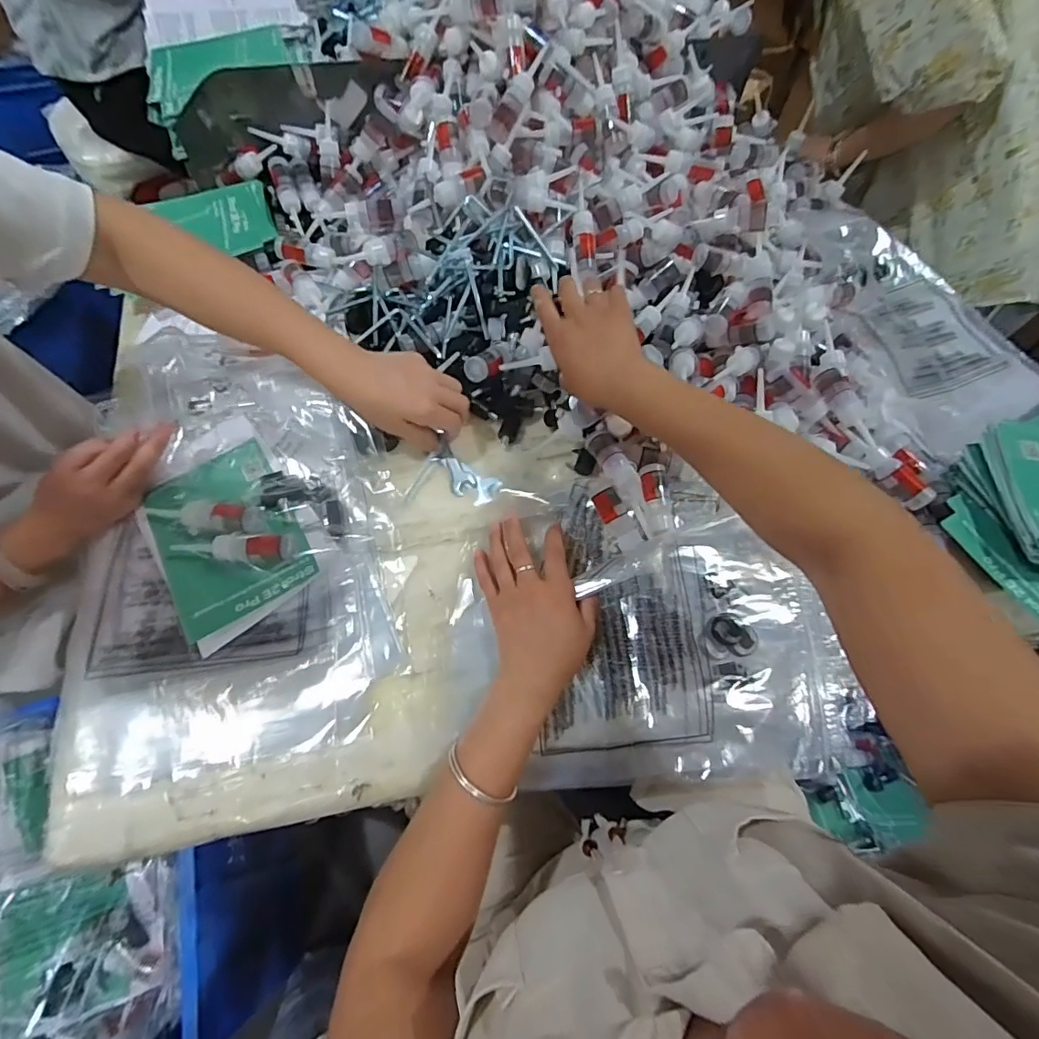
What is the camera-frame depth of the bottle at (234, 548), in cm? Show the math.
Edge pixels: (171, 550), (298, 550)
Physical size across the view ≈ 11.8 cm
Apparent size = 298 - 171 = 127 px
Focal length ≈ 510 px
Distance from the camera = focal length × physical size / apparent size = 510 × 11.8 / 127 = 47.4 cm
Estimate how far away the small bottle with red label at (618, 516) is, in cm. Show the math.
Edge pixels: (598, 490), (633, 548)
Physical size across the view ≈ 6.6 cm
Apparent size = √((633 - 598)² + (548 - 490)²) = 68 px
Distance from the camera = focal length × physical size / apparent size = 510 × 6.6 / 68 = 49.5 cm
